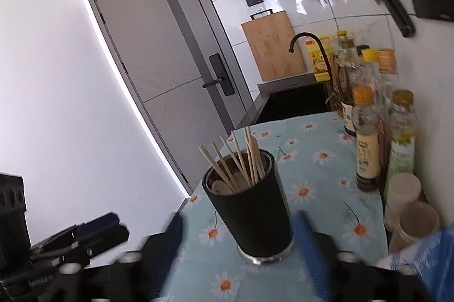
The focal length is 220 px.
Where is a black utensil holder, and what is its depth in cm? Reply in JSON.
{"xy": [254, 215], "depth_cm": 27.9}
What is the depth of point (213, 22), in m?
1.06
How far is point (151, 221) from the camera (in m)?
1.68
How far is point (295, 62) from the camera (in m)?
1.05
